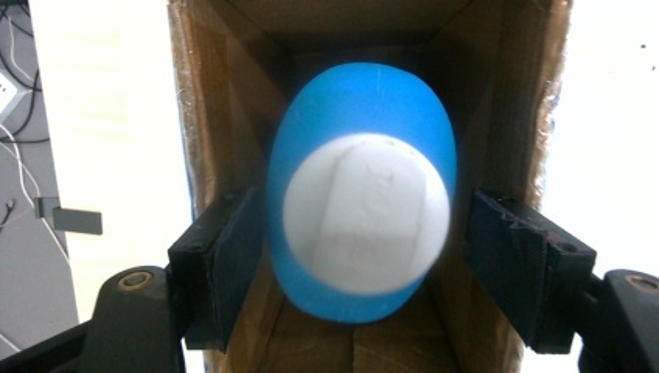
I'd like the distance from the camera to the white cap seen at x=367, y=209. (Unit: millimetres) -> Approximately 71 millimetres.
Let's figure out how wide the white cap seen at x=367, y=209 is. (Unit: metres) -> Just about 0.035 metres.
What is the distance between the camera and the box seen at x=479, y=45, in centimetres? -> Around 12.6 centimetres.
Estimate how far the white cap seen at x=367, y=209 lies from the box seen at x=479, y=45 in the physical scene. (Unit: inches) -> It's about 3.7 inches.
